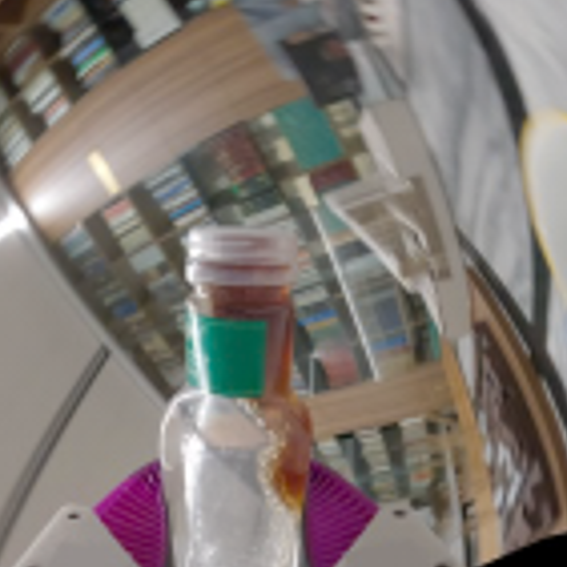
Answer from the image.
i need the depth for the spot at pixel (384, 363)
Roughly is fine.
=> ~286 centimeters
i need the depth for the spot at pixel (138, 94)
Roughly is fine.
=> ~188 centimeters
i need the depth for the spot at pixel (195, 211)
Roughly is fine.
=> ~231 centimeters
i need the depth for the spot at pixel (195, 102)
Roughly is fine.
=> ~192 centimeters
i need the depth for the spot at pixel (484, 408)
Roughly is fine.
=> ~58 centimeters
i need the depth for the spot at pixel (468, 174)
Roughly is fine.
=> ~46 centimeters
